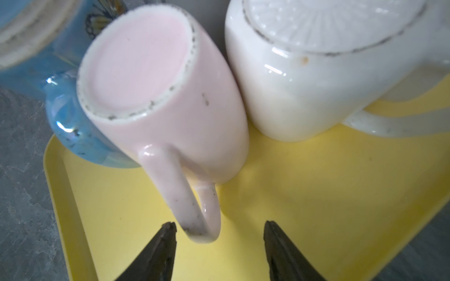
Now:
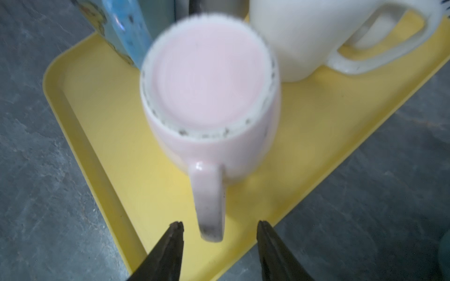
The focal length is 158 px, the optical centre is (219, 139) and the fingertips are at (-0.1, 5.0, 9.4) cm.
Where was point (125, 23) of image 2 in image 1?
[71, 138]
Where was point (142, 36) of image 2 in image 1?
[93, 145]
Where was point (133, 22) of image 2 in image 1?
[79, 135]
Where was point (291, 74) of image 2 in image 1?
[292, 134]
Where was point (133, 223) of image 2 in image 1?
out of view
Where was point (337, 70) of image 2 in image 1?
[361, 130]
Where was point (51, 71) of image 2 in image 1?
[52, 142]
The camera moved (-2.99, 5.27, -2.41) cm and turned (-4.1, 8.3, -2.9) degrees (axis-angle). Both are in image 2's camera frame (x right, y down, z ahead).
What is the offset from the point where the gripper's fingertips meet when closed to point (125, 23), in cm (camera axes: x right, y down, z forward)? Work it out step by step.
In image 1: (71, 138)
Lens distortion: small
Corrected for the turn = (71, 138) rotated by (4.1, -8.3, 2.9) degrees = (20, 116)
Shift in x = 20 - 125 = -105 px
Pixels from centre = 20 - 219 = -199 px
Depth = (focal length · move right - pixels from centre · move ahead) / shift = (158 · (-2.99) - (-199) · (-2.41)) / (-105) = (-472.42 - 479.59) / (-105) = -952.01 / (-105) = 9.1 cm
Right of the camera ≈ -5.4 cm
Down from the camera ≈ -6.3 cm
From the fingertips = (right, down, depth) - fingertips = (-5.4, -6.3, 9.1) - (-0.1, 5.0, 9.4) = (-5.3, -11.3, -0.3) cm
Would the fingertips close on that exact spot? no
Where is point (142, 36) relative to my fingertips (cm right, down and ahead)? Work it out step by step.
In image 1: (93, 145)
Lens distortion: small
Corrected for the turn = (93, 145) rotated by (4.1, -8.3, 2.9) degrees = (50, 126)
Shift in x = 50 - 142 = -92 px
Pixels from centre = 50 - 219 = -169 px
Depth = (focal length · move right - pixels from centre · move ahead) / shift = (158 · (-2.99) - (-169) · (-2.41)) / (-92) = (-472.42 - 407.29) / (-92) = -879.71 / (-92) = 9.6 cm
Right of the camera ≈ -4.7 cm
Down from the camera ≈ -5.9 cm
From the fingertips = (right, down, depth) - fingertips = (-4.7, -5.9, 9.6) - (-0.1, 5.0, 9.4) = (-4.6, -10.9, 0.2) cm
Would the fingertips close on that exact spot? no
